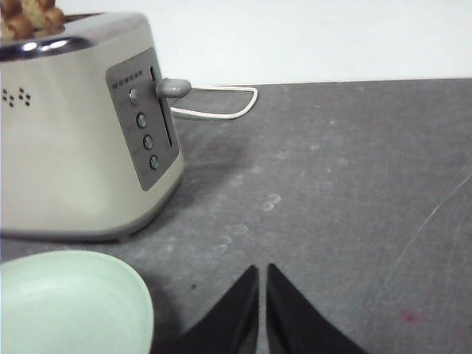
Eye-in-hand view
The gap between the jaw tips and the toaster at (92,160) is about 222 mm.
The camera is separated from the mint-green plate at (78,311) by 276 mm.
Relative to my fingers, the mint-green plate at (78,311) is on my left.
In the gripper frame, the mint-green plate at (78,311)'s up/down displacement from the approach line is 115 mm down.
